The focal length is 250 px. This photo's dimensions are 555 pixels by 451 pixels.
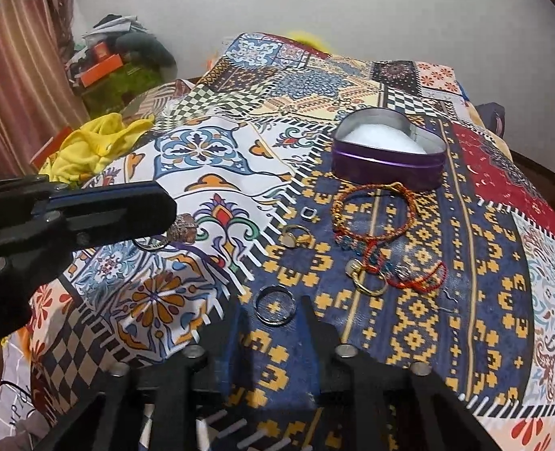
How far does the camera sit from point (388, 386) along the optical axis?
0.059 metres

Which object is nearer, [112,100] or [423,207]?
[423,207]

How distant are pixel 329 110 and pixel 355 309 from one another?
0.258m

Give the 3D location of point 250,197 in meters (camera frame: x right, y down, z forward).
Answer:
(-0.021, -0.022, 0.192)

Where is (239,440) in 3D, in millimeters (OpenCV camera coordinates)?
(-14, 88, 73)

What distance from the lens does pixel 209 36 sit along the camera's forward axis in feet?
3.931

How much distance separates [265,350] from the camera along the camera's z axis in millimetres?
108

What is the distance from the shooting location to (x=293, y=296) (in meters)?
0.128

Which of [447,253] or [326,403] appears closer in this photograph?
[326,403]

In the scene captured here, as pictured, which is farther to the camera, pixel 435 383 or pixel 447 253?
pixel 447 253

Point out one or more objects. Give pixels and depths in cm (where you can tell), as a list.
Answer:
- plain silver ring (276, 303)
- brownish stone (181, 234): 14.3 cm
- beaded bracelet (373, 213)
- open heart-shaped purple tin (388, 154): 16.3 cm
- bed (201, 150): 22.3 cm
- gold ring (368, 284)

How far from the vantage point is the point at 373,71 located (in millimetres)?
613

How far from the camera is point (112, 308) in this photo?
115 millimetres

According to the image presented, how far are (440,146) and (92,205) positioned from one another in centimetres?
23.0

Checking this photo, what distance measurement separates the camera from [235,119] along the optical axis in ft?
0.966

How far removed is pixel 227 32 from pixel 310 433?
1709mm

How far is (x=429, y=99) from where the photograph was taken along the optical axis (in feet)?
1.643

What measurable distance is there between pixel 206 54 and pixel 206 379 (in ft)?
5.824
